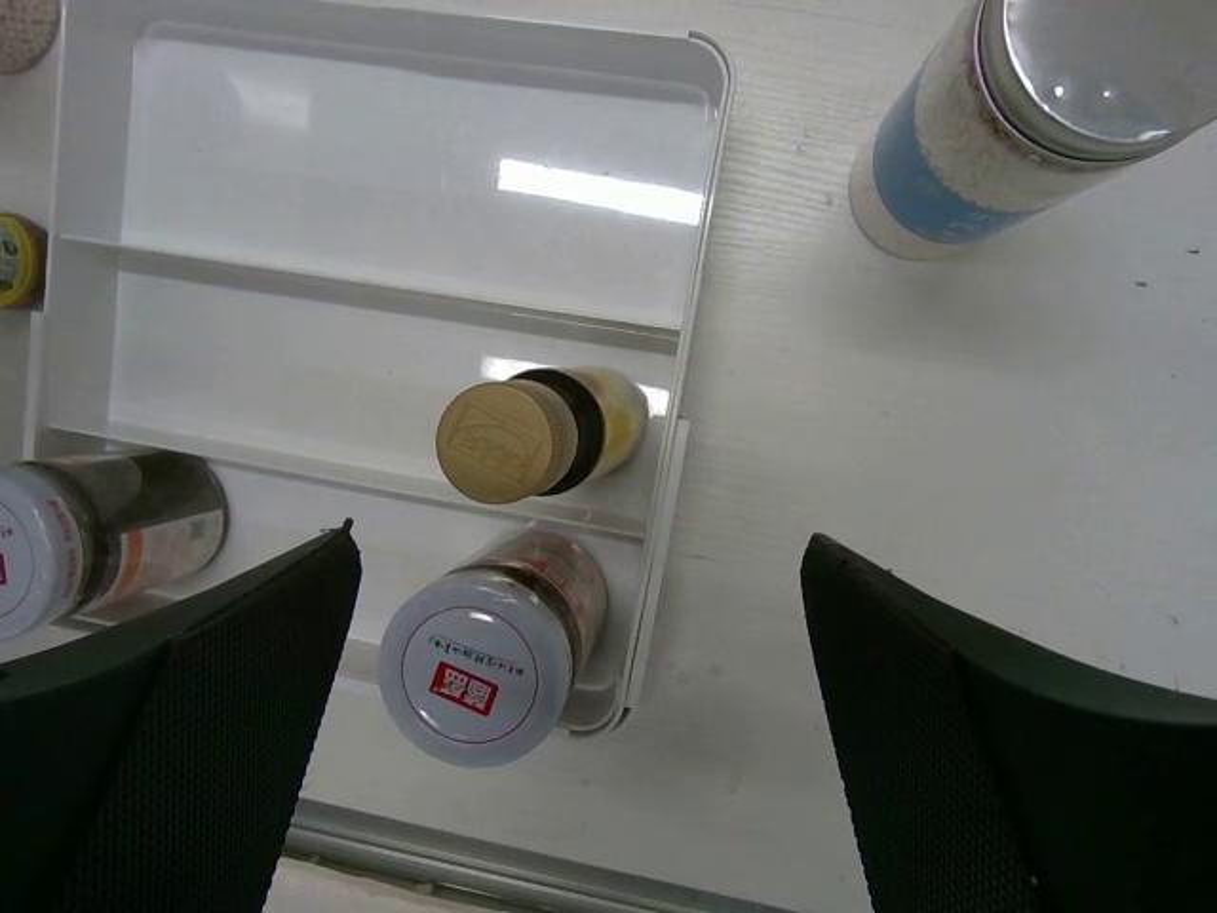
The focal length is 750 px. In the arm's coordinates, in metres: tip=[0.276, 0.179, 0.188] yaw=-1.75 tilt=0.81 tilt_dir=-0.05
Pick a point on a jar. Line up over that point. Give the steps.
Jar: at (483, 655)
Where the gripper would land: (645, 472)
Offset right in the image ≈ -0.042 m
Offset up in the image ≈ -0.049 m
Image right, in the arm's axes = (cos(yaw), sin(yaw)) = (cos(-1.75), sin(-1.75)) = (-0.178, -0.984)
Image up, in the arm's axes = (-sin(yaw), cos(yaw)) = (0.984, -0.178)
Move = offset right * image right + offset up * image up = -0.042 * (-0.178, -0.984) + (-0.049) * (0.984, -0.178) = (-0.041, 0.050) m
New position = tip + move = (0.276, 0.179) + (-0.041, 0.050) = (0.235, 0.229) m
Length of the move = sqrt((-0.041)^2 + 0.050^2) = 0.065 m
Already lined up (within 0.02 m)? 0.065 >= 0.02, so no
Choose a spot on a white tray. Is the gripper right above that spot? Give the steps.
White tray: at (335, 217)
Where the gripper would land: (645, 472)
Offset right in the image ≈ -0.136 m
Offset up in the image ≈ 0.109 m
Image right, in the arm's axes = (cos(yaw), sin(yaw)) = (cos(-1.75), sin(-1.75)) = (-0.178, -0.984)
Image up, in the arm's axes = (-sin(yaw), cos(yaw)) = (0.984, -0.178)
Move = offset right * image right + offset up * image up = -0.136 * (-0.178, -0.984) + 0.109 * (0.984, -0.178) = (0.131, 0.114) m
New position = tip + move = (0.276, 0.179) + (0.131, 0.114) = (0.407, 0.293) m
Length of the move = sqrt(0.131^2 + 0.114^2) = 0.174 m
Lined up (within 0.02 m)? 0.174 >= 0.02, so no
